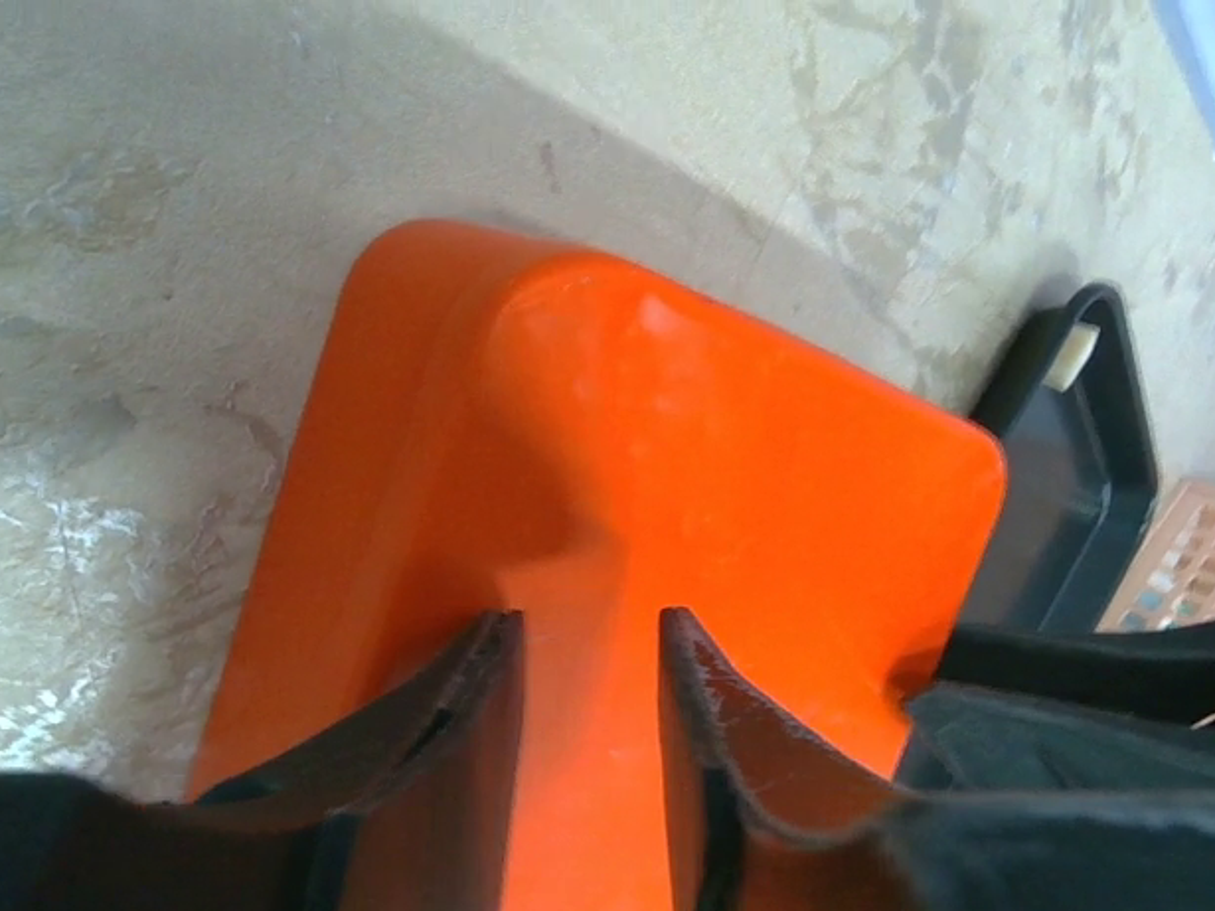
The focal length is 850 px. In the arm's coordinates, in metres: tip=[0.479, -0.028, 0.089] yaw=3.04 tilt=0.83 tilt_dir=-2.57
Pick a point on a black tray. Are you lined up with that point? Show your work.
Black tray: pixel (1071, 433)
Spot straight below the gripper: (558, 607)
Gap right in the image ≈ 0.382 m
Gap up in the image ≈ -0.054 m, after correcting for the viewing angle (in raw pixels, the point is above the landing spot)
Image right, in the arm's axes = (cos(yaw), sin(yaw)) = (cos(3.04), sin(3.04)) = (-0.995, 0.101)
Image up, in the arm's axes = (-sin(yaw), cos(yaw)) = (-0.101, -0.995)
Move = gap right · image right + gap up · image up = 0.382 · (-0.995, 0.101) + (-0.054) · (-0.101, -0.995) = (-0.375, 0.092) m
Goal = tip + move = (0.479, -0.028) + (-0.375, 0.092) = (0.104, 0.064) m
Distance to move = √((-0.375)² + 0.092²) = 0.386 m
Lined up (within 0.02 m)? 0.386 ≥ 0.02, so no
